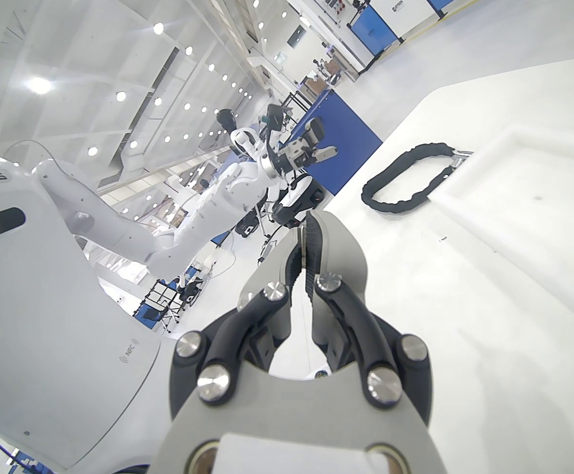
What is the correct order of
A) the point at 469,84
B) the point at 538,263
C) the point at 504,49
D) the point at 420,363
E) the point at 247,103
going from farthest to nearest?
the point at 247,103 > the point at 504,49 > the point at 469,84 > the point at 538,263 > the point at 420,363

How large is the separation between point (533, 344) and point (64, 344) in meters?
0.50

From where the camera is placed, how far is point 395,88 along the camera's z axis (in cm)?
287.6

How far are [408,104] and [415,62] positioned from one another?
1162 mm

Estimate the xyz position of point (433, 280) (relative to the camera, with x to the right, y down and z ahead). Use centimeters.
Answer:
(20.3, 6.0, 31.3)

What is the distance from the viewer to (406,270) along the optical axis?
36.0 centimetres

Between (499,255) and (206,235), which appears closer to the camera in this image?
(499,255)

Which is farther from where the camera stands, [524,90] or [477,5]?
[477,5]

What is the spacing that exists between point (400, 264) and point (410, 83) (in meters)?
3.18

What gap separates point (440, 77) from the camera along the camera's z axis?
2.08 m

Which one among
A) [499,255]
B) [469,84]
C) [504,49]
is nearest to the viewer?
[499,255]

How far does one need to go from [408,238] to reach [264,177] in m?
0.34

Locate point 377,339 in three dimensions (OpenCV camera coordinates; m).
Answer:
(0.027, 0.030, 0.068)

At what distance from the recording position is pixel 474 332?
237 millimetres

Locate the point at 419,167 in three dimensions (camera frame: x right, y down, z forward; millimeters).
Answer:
(294, -151, 492)

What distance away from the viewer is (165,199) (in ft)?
19.47

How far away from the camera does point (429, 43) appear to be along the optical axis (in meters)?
2.85

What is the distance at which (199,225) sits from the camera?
1.886 ft

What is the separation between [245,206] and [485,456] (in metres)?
0.55

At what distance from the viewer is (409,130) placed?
0.63 metres

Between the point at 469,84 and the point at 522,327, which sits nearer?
the point at 522,327

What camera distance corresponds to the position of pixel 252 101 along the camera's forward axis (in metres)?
6.09

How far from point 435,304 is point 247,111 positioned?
6.87m
